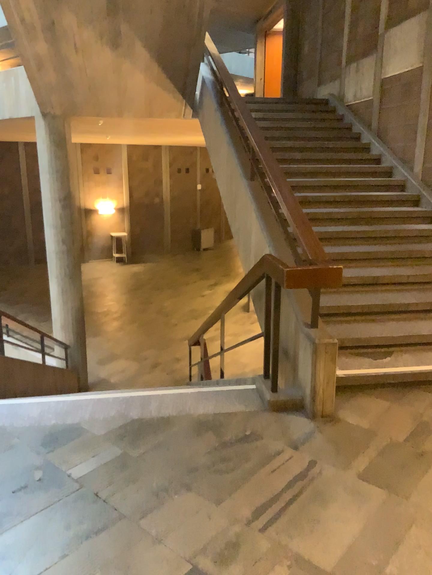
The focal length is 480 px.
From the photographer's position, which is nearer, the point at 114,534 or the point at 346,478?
the point at 114,534

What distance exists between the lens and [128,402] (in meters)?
3.03

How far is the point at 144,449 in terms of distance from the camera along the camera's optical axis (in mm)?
2564

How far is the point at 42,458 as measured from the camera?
2475mm

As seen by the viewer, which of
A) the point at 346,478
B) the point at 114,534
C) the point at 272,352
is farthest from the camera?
the point at 272,352

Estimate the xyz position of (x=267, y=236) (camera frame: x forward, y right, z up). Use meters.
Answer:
(3.96, 0.43, 0.37)

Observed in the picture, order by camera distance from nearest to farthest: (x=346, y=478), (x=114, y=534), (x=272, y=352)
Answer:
(x=114, y=534) < (x=346, y=478) < (x=272, y=352)

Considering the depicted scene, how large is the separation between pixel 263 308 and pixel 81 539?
2232 mm

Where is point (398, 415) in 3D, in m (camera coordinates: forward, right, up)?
(2.92, 1.11, -0.82)

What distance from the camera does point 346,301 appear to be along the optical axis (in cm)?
383

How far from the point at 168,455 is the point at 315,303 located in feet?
4.46

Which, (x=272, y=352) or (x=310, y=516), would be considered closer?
(x=310, y=516)

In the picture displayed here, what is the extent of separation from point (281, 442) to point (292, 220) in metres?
1.47

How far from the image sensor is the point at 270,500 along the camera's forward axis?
218 cm

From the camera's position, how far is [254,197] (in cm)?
425

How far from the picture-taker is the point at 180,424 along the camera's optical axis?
9.20ft

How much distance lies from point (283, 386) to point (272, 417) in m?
0.37

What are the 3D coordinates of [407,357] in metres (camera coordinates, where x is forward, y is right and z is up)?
(3.41, 1.36, -0.54)

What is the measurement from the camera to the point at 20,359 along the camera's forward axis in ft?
15.1

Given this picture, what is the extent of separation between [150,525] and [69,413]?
1.10 m

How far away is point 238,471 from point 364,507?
0.60 m

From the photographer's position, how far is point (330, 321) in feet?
12.3
